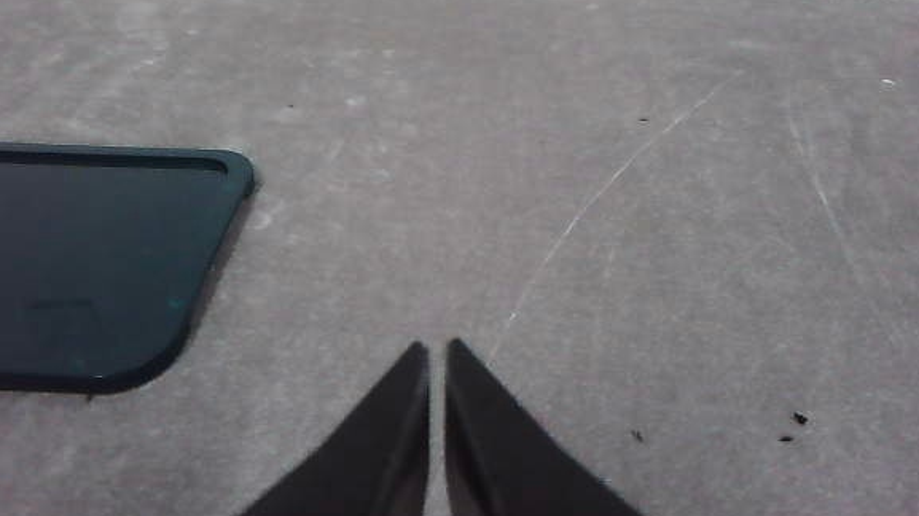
How far should the end effector advance along its axis to be level with the dark tray at (x=56, y=274)? Use mm. Leave out the unit.
=> 170
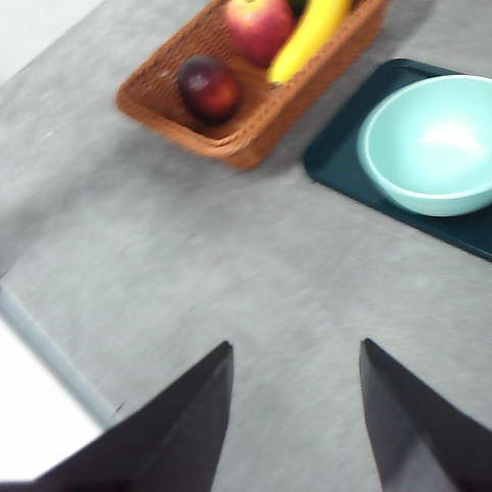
How far should the end effector advance along its axis to be level with the dark maroon plum? Use mm. Leave out the unit.
=> 380
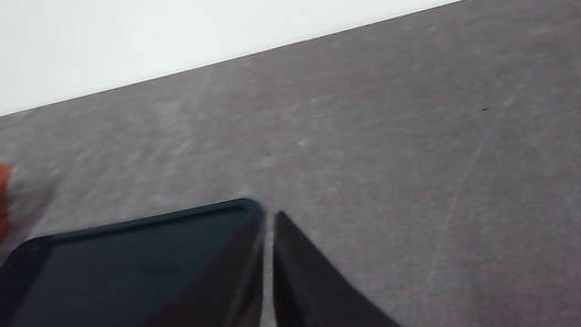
How far should the end effector advance along its axis to be level with the dark tray at (x=115, y=289)? Use mm. Leave out the unit.
=> 236
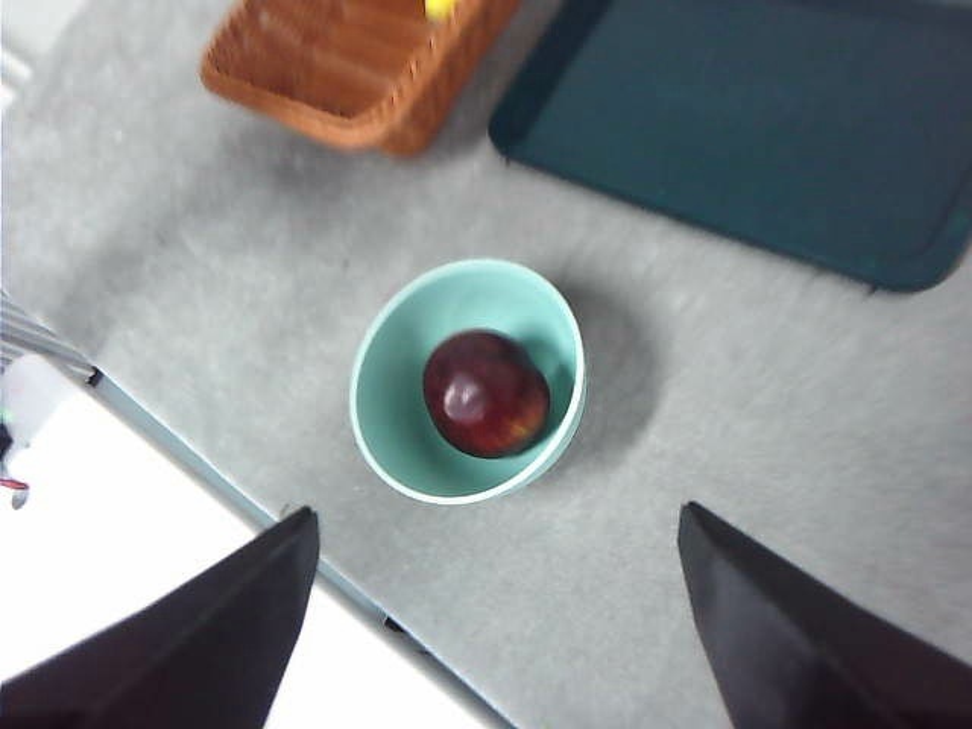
How far should the end effector advance along its axis to be level with the bowl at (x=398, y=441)? Use mm. Leave out the unit.
=> 209
